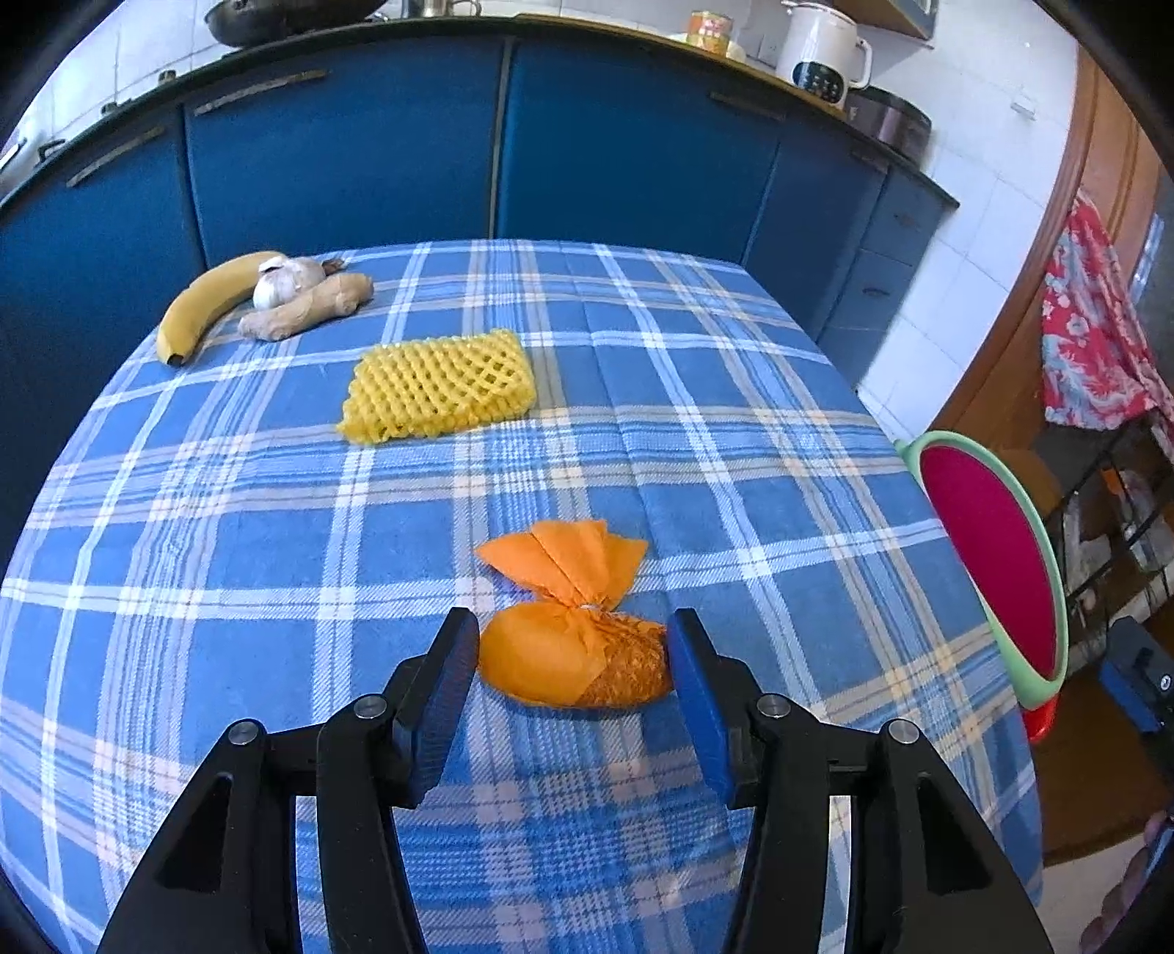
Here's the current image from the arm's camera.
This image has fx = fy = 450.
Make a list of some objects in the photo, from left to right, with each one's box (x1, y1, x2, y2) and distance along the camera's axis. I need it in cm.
1. ginger root: [238, 272, 374, 341]; 23.5 cm
2. garlic bulb: [252, 255, 327, 310]; 22.7 cm
3. yellow foam net: [338, 329, 536, 445]; 18.6 cm
4. blue cabinet: [496, 40, 781, 262]; 46.0 cm
5. blue cabinet: [746, 118, 886, 338]; 64.2 cm
6. blue cabinet: [819, 326, 886, 387]; 110.9 cm
7. blue cabinet: [824, 250, 914, 334]; 91.8 cm
8. blue cabinet: [862, 169, 946, 266]; 73.6 cm

